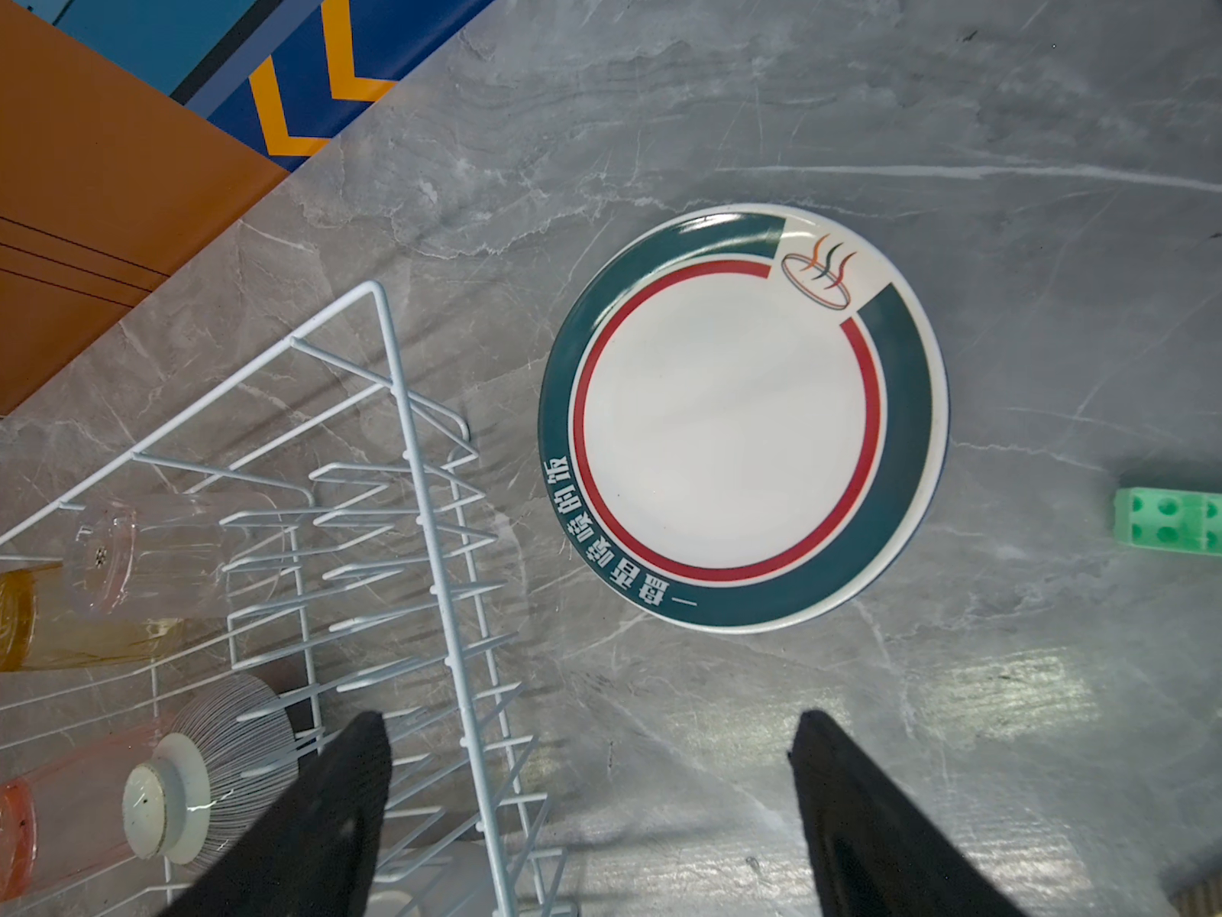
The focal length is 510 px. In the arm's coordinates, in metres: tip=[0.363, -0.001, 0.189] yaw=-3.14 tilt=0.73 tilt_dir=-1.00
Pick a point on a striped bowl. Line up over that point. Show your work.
Striped bowl: at (233, 730)
Where the gripper would land: (736, 608)
Error right in the image ≈ -0.308 m
Error up in the image ≈ -0.087 m
Image right, in the arm's axes = (cos(yaw), sin(yaw)) = (cos(-3.14), sin(-3.14)) = (-1.000, -0.002)
Image up, in the arm's axes = (-sin(yaw), cos(yaw)) = (0.002, -1.000)
Move = error right × image right + error up × image up = -0.308 × (-1.000, -0.002) + (-0.087) × (0.002, -1.000) = (0.308, 0.088) m
Goal = tip + move = (0.363, -0.001) + (0.308, 0.088) = (0.671, 0.087) m
Length of the move = √(0.308² + 0.088²) = 0.320 m
Lined up before the move (within 0.02 m)? 0.320 ≥ 0.02, so no
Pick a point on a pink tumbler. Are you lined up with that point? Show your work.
Pink tumbler: at (42, 826)
Where the gripper would land: (736, 608)
Error right in the image ≈ -0.407 m
Error up in the image ≈ -0.137 m
Image right, in the arm's axes = (cos(yaw), sin(yaw)) = (cos(-3.14), sin(-3.14)) = (-1.000, -0.002)
Image up, in the arm's axes = (-sin(yaw), cos(yaw)) = (0.002, -1.000)
Move = error right × image right + error up × image up = -0.407 × (-1.000, -0.002) + (-0.137) × (0.002, -1.000) = (0.407, 0.138) m
Goal = tip + move = (0.363, -0.001) + (0.407, 0.138) = (0.770, 0.137) m
Length of the move = √(0.407² + 0.138²) = 0.430 m
Lined up (within 0.02 m)? 0.430 ≥ 0.02, so no
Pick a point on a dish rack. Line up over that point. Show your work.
Dish rack: at (392, 358)
Where the gripper would land: (736, 608)
Error right in the image ≈ -0.121 m
Error up in the image ≈ 0.098 m
Image right, in the arm's axes = (cos(yaw), sin(yaw)) = (cos(-3.14), sin(-3.14)) = (-1.000, -0.002)
Image up, in the arm's axes = (-sin(yaw), cos(yaw)) = (0.002, -1.000)
Move = error right × image right + error up × image up = -0.121 × (-1.000, -0.002) + 0.098 × (0.002, -1.000) = (0.121, -0.098) m
Goal = tip + move = (0.363, -0.001) + (0.121, -0.098) = (0.484, -0.099) m
Length of the move = √(0.121² + (-0.098)²) = 0.156 m
Lined up before the move (within 0.02 m)? 0.156 ≥ 0.02, so no
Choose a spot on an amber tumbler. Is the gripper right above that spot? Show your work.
Amber tumbler: at (42, 627)
Where the gripper would land: (736, 608)
Error right in the image ≈ -0.440 m
Error up in the image ≈ -0.030 m
Image right, in the arm's axes = (cos(yaw), sin(yaw)) = (cos(-3.14), sin(-3.14)) = (-1.000, -0.002)
Image up, in the arm's axes = (-sin(yaw), cos(yaw)) = (0.002, -1.000)
Move = error right × image right + error up × image up = -0.440 × (-1.000, -0.002) + (-0.030) × (0.002, -1.000) = (0.440, 0.031) m
Goal = tip + move = (0.363, -0.001) + (0.440, 0.031) = (0.803, 0.030) m
Length of the move = √(0.440² + 0.031²) = 0.441 m
Lined up (within 0.02 m)? 0.441 ≥ 0.02, so no
